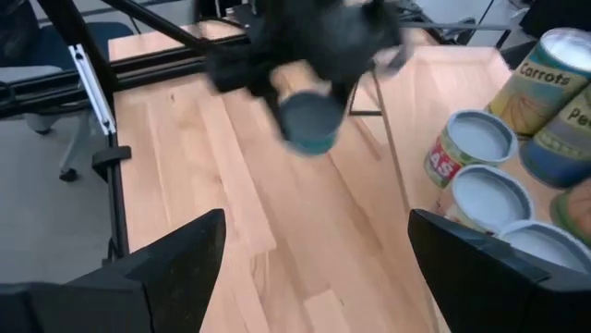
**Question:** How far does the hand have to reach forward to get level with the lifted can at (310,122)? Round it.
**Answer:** The forward offset of the lifted can at (310,122) from the gripper's fingertips along the approach axis is 21 cm.

